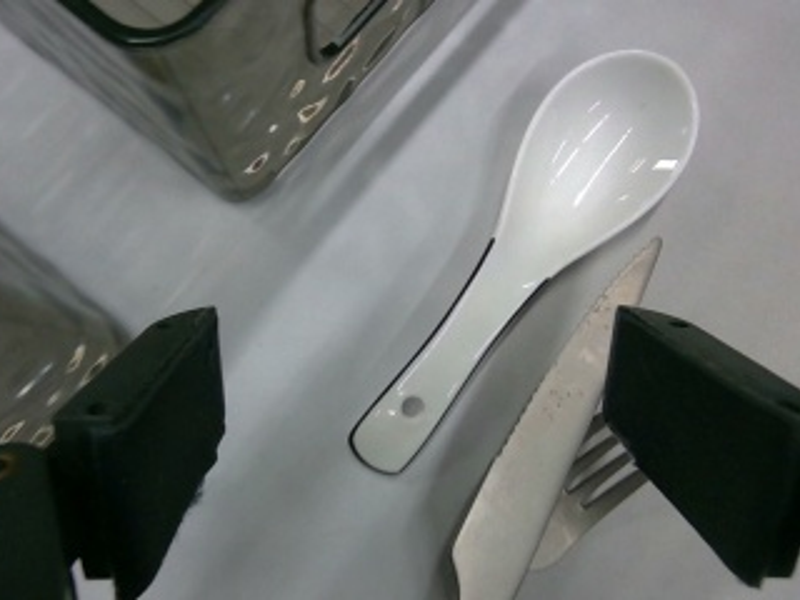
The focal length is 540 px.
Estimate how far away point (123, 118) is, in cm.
15.8
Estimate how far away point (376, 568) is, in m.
0.144
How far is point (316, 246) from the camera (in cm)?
15.8
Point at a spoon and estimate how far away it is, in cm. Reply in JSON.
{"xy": [608, 138], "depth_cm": 15.2}
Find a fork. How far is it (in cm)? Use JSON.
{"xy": [591, 498], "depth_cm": 14.9}
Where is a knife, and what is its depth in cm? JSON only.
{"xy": [496, 543], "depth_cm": 13.5}
